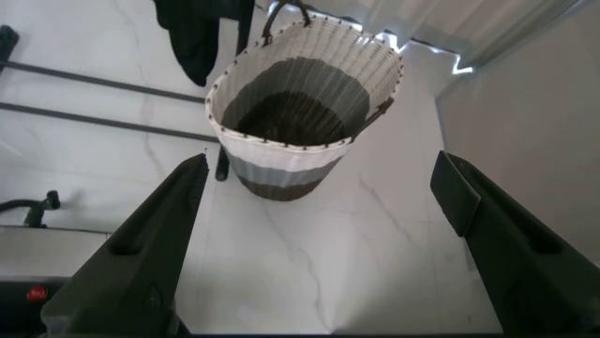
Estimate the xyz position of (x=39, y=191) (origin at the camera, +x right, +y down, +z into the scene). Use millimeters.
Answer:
(-716, 60, 834)

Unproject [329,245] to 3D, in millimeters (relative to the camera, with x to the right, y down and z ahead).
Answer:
(107, 254, 1020)

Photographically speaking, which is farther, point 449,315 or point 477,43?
point 477,43

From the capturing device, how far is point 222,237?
0.935 meters

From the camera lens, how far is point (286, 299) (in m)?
0.923

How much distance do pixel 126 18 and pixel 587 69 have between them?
152.7cm

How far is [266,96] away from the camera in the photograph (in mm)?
961

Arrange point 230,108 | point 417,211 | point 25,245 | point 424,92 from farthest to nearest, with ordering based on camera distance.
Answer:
1. point 424,92
2. point 417,211
3. point 230,108
4. point 25,245

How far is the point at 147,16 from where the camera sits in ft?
3.720

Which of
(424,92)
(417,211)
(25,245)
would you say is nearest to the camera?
(25,245)

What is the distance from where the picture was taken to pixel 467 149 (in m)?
1.216

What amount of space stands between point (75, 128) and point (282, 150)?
725 mm

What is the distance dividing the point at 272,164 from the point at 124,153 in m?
0.538

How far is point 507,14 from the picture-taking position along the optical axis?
4.240ft

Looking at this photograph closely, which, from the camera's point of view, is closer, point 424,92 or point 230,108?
point 230,108

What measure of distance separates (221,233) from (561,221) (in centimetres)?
101.4

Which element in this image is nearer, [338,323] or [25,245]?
[25,245]

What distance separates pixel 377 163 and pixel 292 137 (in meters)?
0.357

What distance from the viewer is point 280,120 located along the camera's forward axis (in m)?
1.079

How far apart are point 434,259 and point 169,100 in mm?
1104

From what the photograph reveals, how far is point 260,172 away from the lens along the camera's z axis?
0.760 metres

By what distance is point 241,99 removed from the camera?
815mm

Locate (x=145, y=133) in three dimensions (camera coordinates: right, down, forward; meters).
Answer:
(-0.490, -0.115, 0.976)
